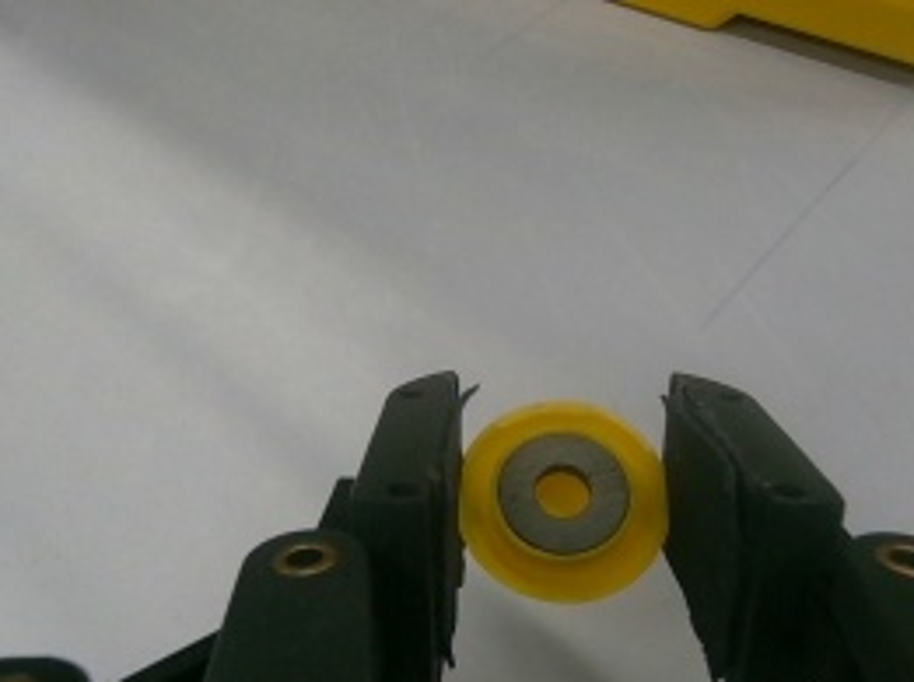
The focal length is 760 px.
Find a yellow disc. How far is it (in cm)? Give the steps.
Pixel: (558, 459)
Opposite edges: (563, 403), (563, 599)
Apparent span = 599 - 403 = 196 px
Physical span ≈ 2.3 cm
Depth = focal length · physical span / apparent span = 760 · 2.3 / 196 = 8.9 cm
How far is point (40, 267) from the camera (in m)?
0.204
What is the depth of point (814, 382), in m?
0.161
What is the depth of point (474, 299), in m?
0.184
